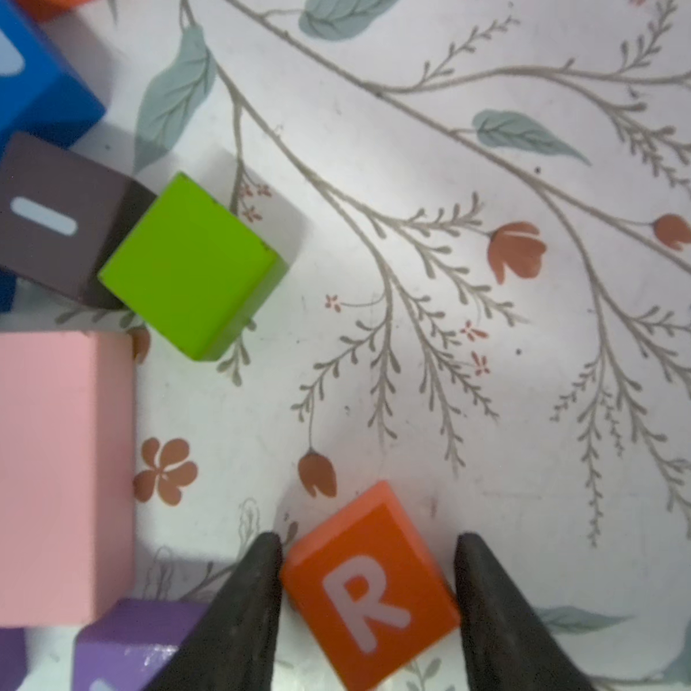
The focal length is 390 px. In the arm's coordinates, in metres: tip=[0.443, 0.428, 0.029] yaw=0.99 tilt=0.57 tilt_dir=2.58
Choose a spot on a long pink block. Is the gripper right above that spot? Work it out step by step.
Long pink block: at (49, 514)
Spot straight below the gripper: (370, 561)
Error right in the image ~ -0.071 m
Error up in the image ~ 0.013 m
Image right, in the arm's axes = (cos(yaw), sin(yaw)) = (cos(0.99), sin(0.99)) = (0.549, 0.836)
Image up, in the arm's axes = (-sin(yaw), cos(yaw)) = (-0.836, 0.549)
Move = error right * image right + error up * image up = -0.071 * (0.549, 0.836) + 0.013 * (-0.836, 0.549) = (-0.050, -0.052) m
Target = tip + move = (0.443, 0.428) + (-0.050, -0.052) = (0.393, 0.376) m
Distance to move = sqrt((-0.050)**2 + (-0.052)**2) = 0.072 m
Lined up (within 0.02 m)? 0.072 >= 0.02, so no
